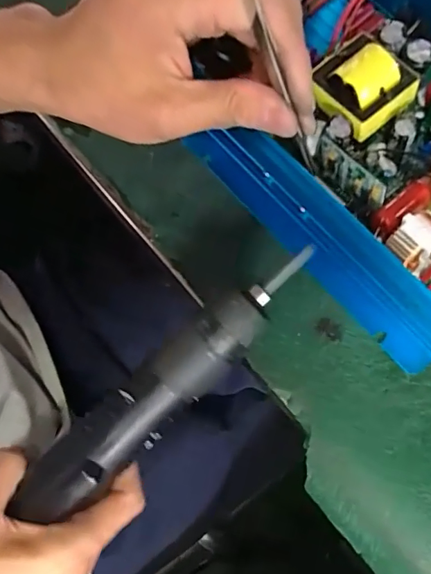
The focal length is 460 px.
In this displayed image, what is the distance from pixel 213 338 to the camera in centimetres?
23.6

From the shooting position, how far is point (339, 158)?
0.25 metres

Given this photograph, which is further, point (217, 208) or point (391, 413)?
point (217, 208)

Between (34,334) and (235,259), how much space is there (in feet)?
0.63

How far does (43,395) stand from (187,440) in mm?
113

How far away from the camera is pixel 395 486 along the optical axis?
0.22 metres

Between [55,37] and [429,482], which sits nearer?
[429,482]

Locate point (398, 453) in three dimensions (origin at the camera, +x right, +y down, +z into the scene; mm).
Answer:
(98, 90, 223)

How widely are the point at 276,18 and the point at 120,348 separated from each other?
262 mm

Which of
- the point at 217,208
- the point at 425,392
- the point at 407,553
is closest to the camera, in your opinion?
the point at 407,553

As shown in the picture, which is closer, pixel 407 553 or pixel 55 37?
pixel 407 553

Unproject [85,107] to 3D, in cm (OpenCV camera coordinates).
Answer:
(-5.7, -8.0, 25.1)

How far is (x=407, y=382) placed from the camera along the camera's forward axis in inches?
9.38

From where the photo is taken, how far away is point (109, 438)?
24.5 centimetres

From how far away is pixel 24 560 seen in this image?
0.22 metres

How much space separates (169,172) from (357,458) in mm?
211

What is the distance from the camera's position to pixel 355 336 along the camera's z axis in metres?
0.26

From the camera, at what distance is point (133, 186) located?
12.61 inches

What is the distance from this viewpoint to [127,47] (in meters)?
0.22

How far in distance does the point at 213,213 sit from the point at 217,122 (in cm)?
6.7

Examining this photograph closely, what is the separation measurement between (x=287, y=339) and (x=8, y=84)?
0.607 feet

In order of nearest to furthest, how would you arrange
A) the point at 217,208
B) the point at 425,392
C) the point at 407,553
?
the point at 407,553, the point at 425,392, the point at 217,208

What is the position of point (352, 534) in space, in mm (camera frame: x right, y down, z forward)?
(73, 133, 218)
